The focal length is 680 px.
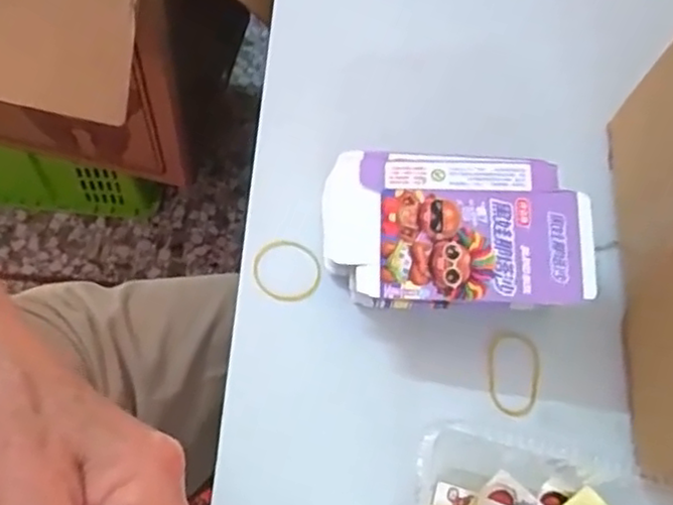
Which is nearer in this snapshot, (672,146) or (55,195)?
(672,146)

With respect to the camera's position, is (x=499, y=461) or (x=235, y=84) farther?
(x=235, y=84)

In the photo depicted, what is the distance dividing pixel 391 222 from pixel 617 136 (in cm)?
19.9

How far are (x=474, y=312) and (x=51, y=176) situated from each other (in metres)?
0.931

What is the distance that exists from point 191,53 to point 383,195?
1.030 meters

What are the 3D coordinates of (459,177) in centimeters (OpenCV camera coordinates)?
(7.3, -4.5, 41.5)

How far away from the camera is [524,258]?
401 millimetres

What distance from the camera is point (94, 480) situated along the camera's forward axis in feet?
0.752

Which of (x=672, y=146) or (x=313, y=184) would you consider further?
(x=313, y=184)

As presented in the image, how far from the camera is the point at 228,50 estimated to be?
1.313 meters

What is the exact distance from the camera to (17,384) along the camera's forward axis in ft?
0.764

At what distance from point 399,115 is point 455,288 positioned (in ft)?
0.936

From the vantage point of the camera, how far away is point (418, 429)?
41.8 cm

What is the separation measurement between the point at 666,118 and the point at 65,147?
823 millimetres

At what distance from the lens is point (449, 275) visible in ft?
1.313

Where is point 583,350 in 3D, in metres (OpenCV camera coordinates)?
(0.159, 0.063, 0.456)

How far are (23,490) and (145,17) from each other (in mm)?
632

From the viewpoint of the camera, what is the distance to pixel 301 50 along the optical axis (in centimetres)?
65.1

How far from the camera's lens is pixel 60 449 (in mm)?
226

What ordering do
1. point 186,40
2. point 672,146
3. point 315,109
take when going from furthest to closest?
1. point 186,40
2. point 315,109
3. point 672,146

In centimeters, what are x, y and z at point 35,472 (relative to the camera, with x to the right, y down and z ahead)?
(-9.9, 7.2, 22.0)

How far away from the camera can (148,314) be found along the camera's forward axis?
55.3 cm

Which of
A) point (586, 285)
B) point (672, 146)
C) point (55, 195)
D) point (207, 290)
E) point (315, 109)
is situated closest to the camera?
point (586, 285)
